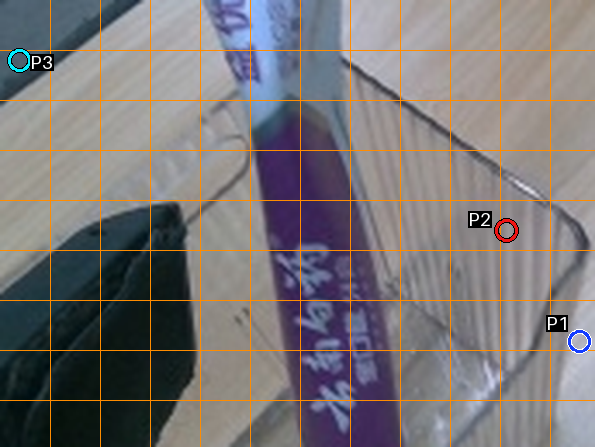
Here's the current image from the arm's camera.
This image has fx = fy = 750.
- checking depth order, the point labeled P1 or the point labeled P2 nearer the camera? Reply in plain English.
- The nearer one is the point labeled P2.
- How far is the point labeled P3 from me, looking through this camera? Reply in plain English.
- 1.396 metres or so.
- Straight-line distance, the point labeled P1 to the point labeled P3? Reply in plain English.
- About 1.326 metres.
